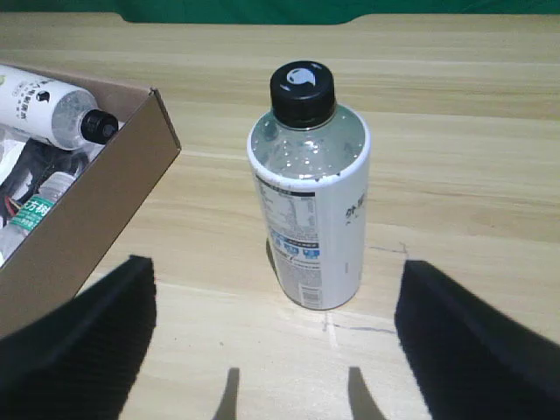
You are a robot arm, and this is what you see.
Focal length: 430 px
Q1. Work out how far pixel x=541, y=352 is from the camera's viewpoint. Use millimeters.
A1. around 75 millimeters

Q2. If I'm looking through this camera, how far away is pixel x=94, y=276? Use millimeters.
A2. around 363 millimeters

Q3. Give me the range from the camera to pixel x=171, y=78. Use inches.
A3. around 20.9 inches

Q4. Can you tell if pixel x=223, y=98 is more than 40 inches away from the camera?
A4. no

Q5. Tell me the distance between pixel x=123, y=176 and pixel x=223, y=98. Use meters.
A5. around 0.171 meters

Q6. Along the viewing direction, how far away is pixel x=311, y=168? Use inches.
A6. around 8.1 inches

